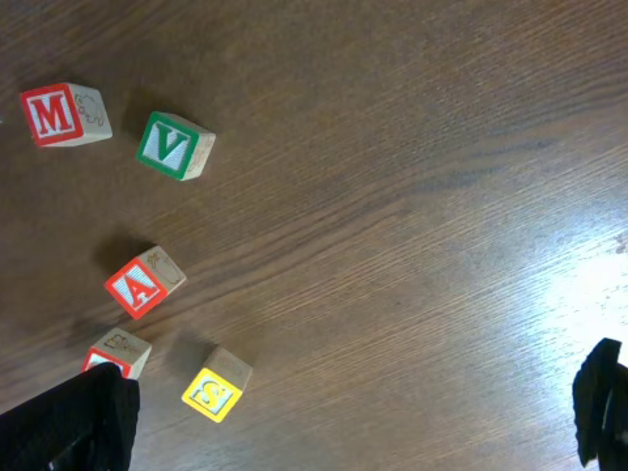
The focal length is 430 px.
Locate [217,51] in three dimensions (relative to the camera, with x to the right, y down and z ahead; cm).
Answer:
(-5.8, -11.1, 25.9)

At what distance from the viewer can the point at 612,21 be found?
23.6 cm

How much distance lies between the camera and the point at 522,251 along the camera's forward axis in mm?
271

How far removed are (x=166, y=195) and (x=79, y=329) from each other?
0.121 meters

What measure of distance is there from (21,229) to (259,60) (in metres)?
0.198

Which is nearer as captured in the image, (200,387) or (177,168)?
(177,168)

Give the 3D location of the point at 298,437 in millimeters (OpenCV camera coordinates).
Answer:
(-11, 151, 317)

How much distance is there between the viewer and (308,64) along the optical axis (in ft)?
0.841

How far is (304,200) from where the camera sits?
0.275 meters

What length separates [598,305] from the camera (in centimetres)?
27.5

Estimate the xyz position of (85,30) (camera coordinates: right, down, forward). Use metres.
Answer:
(-0.139, -0.125, 0.263)

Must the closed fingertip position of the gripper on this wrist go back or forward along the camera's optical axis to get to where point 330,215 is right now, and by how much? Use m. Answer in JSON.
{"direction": "forward", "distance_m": 0.181}

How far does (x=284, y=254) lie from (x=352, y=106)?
104 mm

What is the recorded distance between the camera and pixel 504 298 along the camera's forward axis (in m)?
0.279

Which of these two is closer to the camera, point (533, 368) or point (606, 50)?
point (606, 50)

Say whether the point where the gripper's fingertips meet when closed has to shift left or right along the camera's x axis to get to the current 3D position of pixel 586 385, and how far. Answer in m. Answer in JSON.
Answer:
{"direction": "right", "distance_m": 0.053}

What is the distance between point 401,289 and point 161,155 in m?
0.171

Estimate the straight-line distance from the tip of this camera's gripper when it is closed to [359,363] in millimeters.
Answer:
213

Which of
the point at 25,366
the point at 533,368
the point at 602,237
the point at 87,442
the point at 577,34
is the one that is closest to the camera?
the point at 87,442

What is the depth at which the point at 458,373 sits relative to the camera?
29.4cm

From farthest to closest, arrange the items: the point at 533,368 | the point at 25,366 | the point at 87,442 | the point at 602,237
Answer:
the point at 25,366 > the point at 533,368 > the point at 602,237 > the point at 87,442

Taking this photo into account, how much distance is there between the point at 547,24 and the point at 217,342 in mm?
292

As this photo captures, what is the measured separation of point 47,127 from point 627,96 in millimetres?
341

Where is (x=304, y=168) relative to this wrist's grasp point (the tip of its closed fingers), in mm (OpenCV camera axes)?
(-10, -77, 176)

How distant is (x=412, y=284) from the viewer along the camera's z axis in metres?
0.282

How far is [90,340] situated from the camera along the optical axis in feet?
1.022

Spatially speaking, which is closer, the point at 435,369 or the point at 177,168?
the point at 177,168
